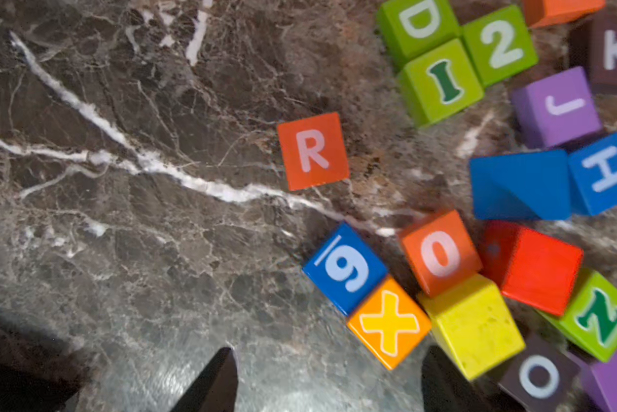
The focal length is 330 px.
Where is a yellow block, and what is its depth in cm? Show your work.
Position in the image: (471, 324)
Opposite edges: (437, 342), (508, 308)
Size in the image = √((508 - 437)² + (342 - 308)²) = 79 px
Real size ≈ 3.3 cm
Depth = focal length · real size / size in the image = 330 · 3.3 / 79 = 13.8 cm
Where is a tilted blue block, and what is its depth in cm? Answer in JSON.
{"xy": [521, 186], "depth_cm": 15.5}
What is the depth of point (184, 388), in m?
0.165
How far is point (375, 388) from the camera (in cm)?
16.8
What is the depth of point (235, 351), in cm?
16.6
